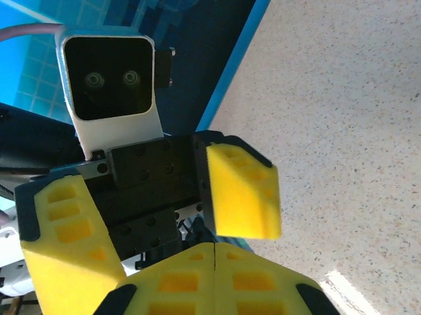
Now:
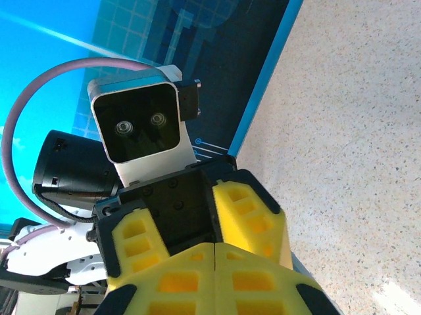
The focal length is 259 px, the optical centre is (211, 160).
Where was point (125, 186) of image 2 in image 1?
moved
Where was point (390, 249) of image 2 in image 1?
[345, 248]
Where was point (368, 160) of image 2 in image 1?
[329, 160]
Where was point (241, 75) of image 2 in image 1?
[207, 65]
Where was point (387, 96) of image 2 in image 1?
[349, 98]
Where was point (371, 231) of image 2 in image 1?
[328, 230]
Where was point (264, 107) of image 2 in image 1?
[228, 100]
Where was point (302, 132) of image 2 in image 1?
[266, 129]
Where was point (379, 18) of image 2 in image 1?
[345, 21]
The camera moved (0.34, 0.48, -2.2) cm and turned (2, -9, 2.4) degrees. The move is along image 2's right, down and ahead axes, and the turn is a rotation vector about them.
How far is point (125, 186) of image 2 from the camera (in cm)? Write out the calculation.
In image 1: it moved, so can't triangulate
Depth by eye ≈ 16.6 cm
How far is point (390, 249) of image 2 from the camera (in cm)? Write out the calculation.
In image 1: (345, 248)
Lens distortion: small
Without the rotation = (345, 248) rotated by (-2, 9, -2.4) degrees = (408, 261)
Parallax in x = 408 − 390 = 18 px
Pixels from centre = 408 − 211 = 197 px
Depth = (focal length × move right − pixels from centre × move ahead) / parallax = (259 × 0.34 − 197 × (-2.2)) / 18 = (88.06 − (-433.4)) / 18 = 521.46 / 18 = 29.0 cm
